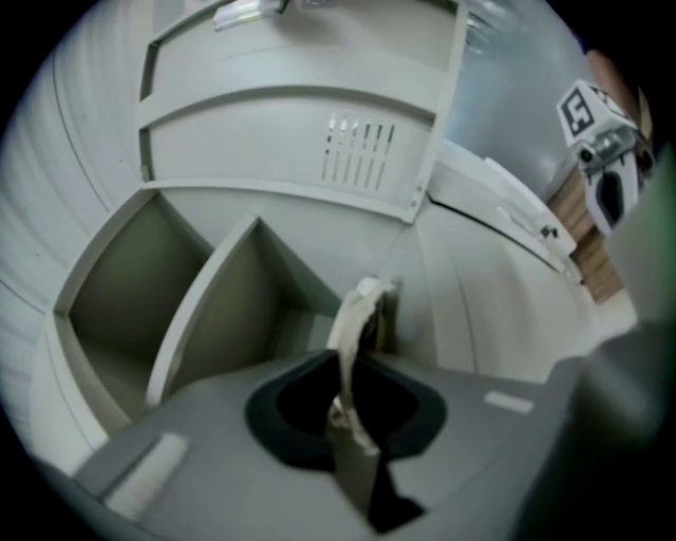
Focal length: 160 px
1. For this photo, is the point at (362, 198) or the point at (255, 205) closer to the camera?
the point at (362, 198)
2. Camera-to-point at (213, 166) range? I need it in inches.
5.7 inches
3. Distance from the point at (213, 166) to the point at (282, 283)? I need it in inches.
10.6 inches
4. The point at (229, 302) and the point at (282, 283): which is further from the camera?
the point at (282, 283)
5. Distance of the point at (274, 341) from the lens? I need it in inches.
16.9 inches
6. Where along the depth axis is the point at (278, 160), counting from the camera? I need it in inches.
5.5 inches
